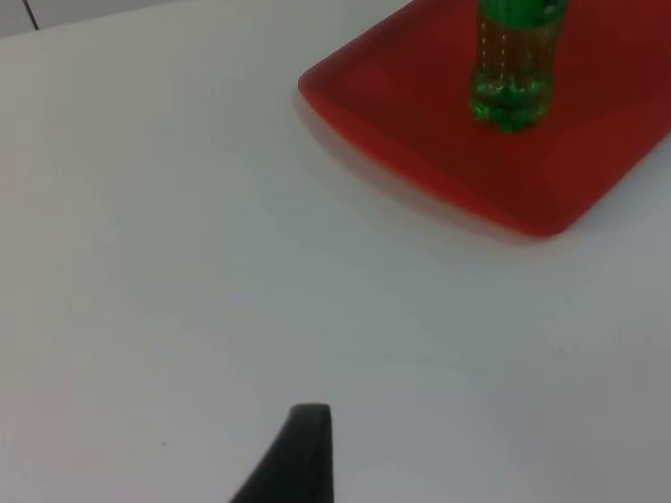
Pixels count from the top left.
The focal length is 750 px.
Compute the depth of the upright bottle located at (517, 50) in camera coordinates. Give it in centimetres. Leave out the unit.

52.4

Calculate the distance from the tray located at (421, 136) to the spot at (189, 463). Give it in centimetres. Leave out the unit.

30.0

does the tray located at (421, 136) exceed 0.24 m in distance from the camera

yep

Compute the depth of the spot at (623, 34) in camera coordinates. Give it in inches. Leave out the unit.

25.6

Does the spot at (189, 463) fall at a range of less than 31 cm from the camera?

nope

